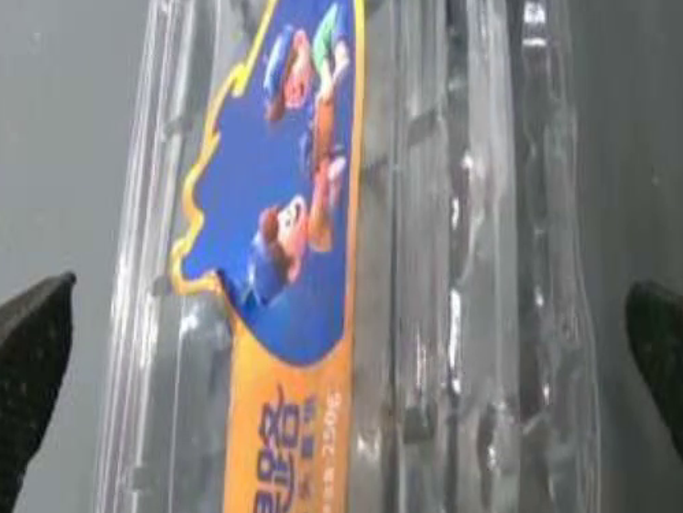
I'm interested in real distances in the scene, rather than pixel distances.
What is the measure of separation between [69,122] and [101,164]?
26 mm

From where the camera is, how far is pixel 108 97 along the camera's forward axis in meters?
0.23

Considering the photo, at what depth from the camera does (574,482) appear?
13.9 centimetres

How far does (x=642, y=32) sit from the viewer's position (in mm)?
161

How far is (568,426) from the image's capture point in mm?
142

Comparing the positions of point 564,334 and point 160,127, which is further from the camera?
point 160,127

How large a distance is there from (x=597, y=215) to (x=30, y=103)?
0.20 meters

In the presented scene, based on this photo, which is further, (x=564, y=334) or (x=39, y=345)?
(x=564, y=334)

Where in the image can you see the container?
(468, 182)

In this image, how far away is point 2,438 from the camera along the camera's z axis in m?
0.09

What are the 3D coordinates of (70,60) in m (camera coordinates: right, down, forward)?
(-0.103, -0.056, 0.245)

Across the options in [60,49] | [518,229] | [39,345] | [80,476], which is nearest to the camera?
[39,345]

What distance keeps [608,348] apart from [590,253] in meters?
0.02

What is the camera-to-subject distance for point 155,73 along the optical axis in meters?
0.22

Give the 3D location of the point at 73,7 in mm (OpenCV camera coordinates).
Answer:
(-106, -73, 255)

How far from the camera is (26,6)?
10.56 inches

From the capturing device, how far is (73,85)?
24.0 cm

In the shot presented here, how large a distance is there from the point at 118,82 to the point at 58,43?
0.04 metres
